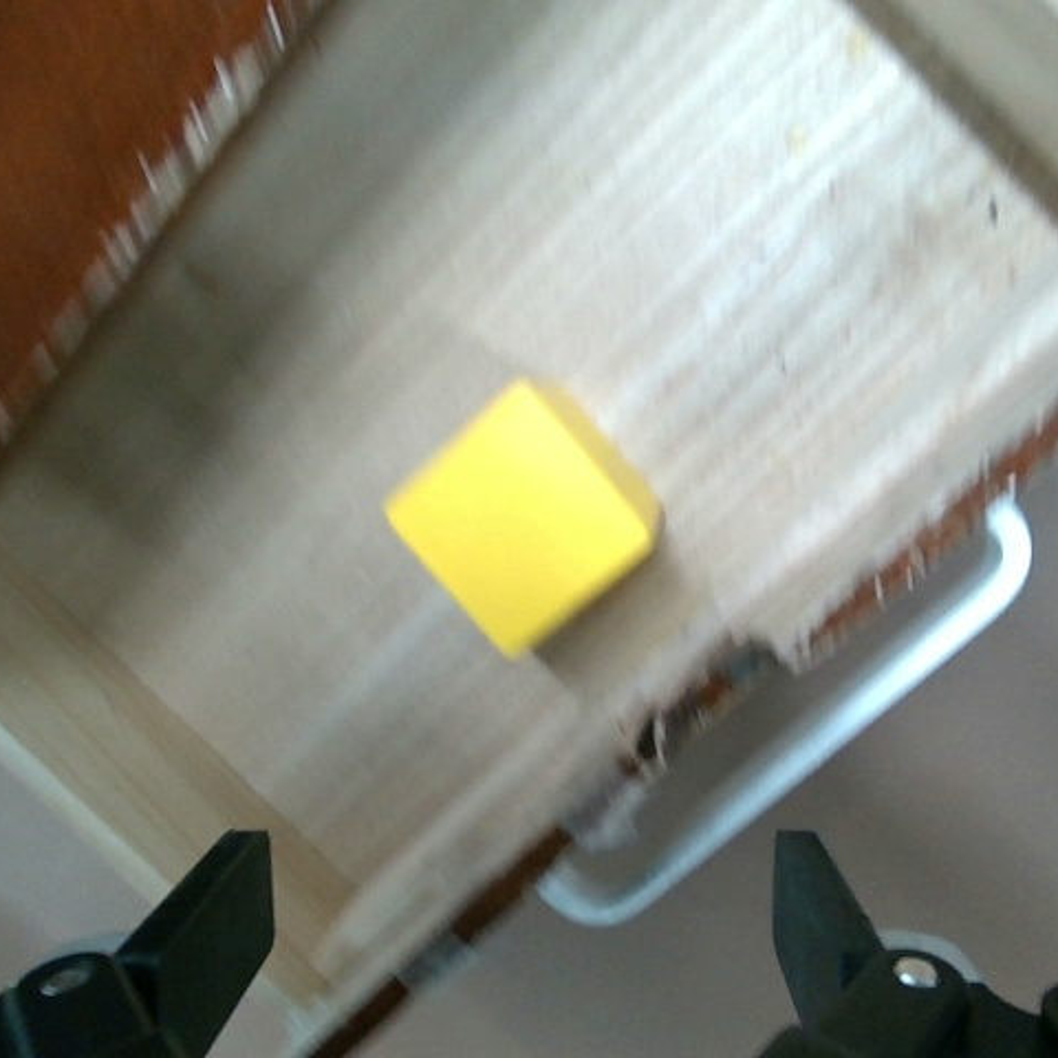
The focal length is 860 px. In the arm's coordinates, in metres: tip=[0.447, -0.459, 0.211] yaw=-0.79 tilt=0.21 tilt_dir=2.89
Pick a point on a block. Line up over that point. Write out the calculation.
Block: at (525, 516)
Going straight down, the gripper lands at: (581, 735)
Offset right in the image ≈ -0.012 m
Offset up in the image ≈ 0.059 m
Image right, in the arm's axes = (cos(yaw), sin(yaw)) = (cos(-0.79), sin(-0.79)) = (0.704, -0.710)
Image up, in the arm's axes = (-sin(yaw), cos(yaw)) = (0.710, 0.704)
Move = offset right × image right + offset up × image up = -0.012 × (0.704, -0.710) + 0.059 × (0.710, 0.704) = (0.033, 0.050) m
New position = tip + move = (0.447, -0.459) + (0.033, 0.050) = (0.480, -0.409) m
Length of the move = √(0.033² + 0.050²) = 0.060 m
Already lined up (within 0.02 m)? 0.060 ≥ 0.02, so no
